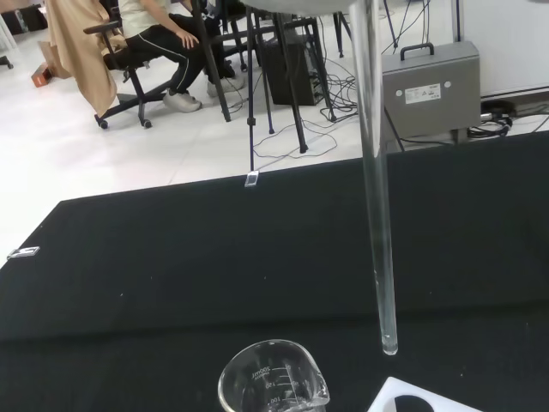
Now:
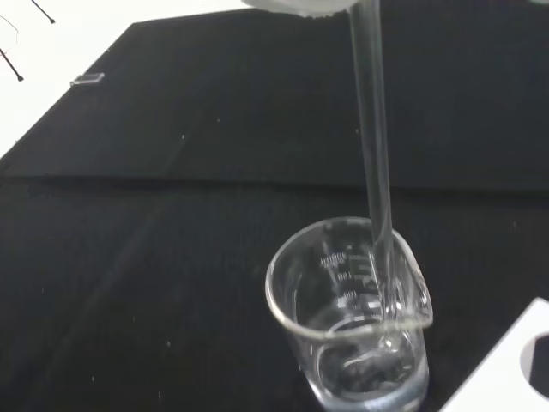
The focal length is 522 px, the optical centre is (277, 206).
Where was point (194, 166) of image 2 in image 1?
[134, 319]
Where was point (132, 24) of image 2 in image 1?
[60, 202]
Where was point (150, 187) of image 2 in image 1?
[97, 341]
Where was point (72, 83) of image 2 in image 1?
[9, 257]
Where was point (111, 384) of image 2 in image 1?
out of view
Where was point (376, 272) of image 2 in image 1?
[291, 378]
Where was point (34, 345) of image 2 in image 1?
out of view
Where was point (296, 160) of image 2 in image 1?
[220, 305]
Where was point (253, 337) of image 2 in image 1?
out of view
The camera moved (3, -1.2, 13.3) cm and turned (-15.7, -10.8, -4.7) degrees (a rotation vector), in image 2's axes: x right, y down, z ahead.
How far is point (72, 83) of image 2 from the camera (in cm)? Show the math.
In image 1: (9, 257)
Lens distortion: small
Without the rotation = (9, 257) rotated by (15.7, 10.8, 4.7) degrees = (124, 97)
Shift in x = 124 − 72 = 52 px
Pixels from centre = 124 − 277 = -153 px
Depth = (focal length × move right − pixels from centre × move ahead) / shift = (522 × 3 − (-153) × 13.3) / 52 = (1566 − (-2034.9)) / 52 = 3600.9 / 52 = 69.2 cm
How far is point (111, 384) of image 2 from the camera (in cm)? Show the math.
In image 1: out of view, so can't triangulate
Depth by eye ≈ 34.0 cm
